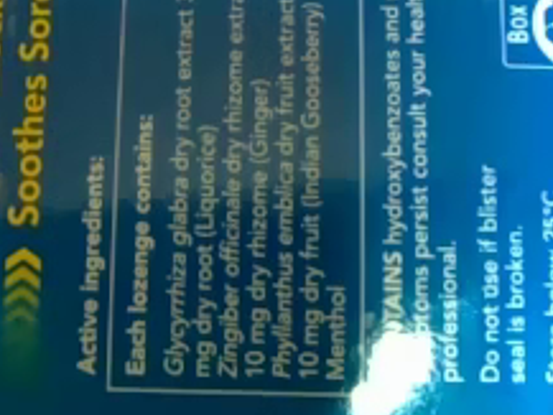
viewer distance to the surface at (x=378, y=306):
7.1 cm
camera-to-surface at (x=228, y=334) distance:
7.0 cm
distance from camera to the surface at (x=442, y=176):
7.3 cm
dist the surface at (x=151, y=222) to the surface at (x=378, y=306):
2.1 cm
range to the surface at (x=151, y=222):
7.0 cm
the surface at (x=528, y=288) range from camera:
7.3 cm
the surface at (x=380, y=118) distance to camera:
7.3 cm
